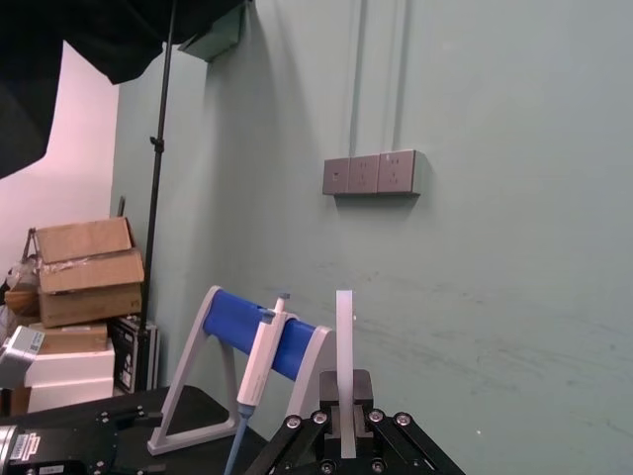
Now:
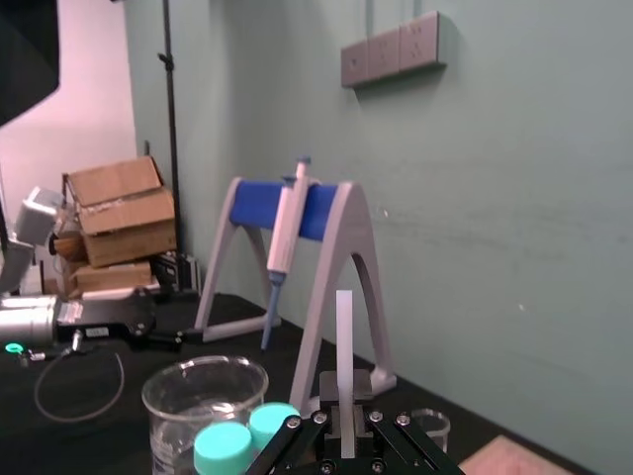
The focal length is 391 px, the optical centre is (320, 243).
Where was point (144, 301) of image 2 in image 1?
[107, 430]
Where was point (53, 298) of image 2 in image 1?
[12, 430]
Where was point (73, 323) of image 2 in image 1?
[27, 460]
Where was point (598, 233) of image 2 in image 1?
[549, 374]
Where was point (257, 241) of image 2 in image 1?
[227, 349]
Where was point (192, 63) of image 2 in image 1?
[181, 137]
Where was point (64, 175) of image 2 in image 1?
[31, 230]
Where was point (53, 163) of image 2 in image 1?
[22, 211]
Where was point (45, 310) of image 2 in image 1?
[1, 445]
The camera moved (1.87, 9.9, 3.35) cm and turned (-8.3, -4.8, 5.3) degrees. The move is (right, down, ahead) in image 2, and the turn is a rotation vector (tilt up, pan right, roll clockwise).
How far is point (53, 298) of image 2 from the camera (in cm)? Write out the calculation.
Same point in image 1: (12, 430)
Lens distortion: small
With the camera's turn undone = (12, 430) rotated by (8.3, 4.8, -5.3) degrees = (91, 379)
Disparity in y = 379 − 298 = 81 px
Pixels from centre = 379 − 243 = 136 px
Depth = (focal length × move down − pixels from centre × move ahead) / disparity = (391 × 9.9 − 136 × 3.35) / 81 = (3870.9 − 455.6) / 81 = 3415.3 / 81 = 42.2 cm
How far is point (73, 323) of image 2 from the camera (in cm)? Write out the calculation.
Same point in image 1: (27, 460)
Lens distortion: small
With the camera's turn undone = (27, 460) rotated by (8.3, 4.8, -5.3) degrees = (108, 403)
Disparity in y = 403 − 323 = 80 px
Pixels from centre = 403 − 243 = 160 px
Depth = (focal length × move down − pixels from centre × move ahead) / disparity = (391 × 9.9 − 160 × 3.35) / 80 = (3870.9 − 536) / 80 = 3334.9 / 80 = 41.7 cm
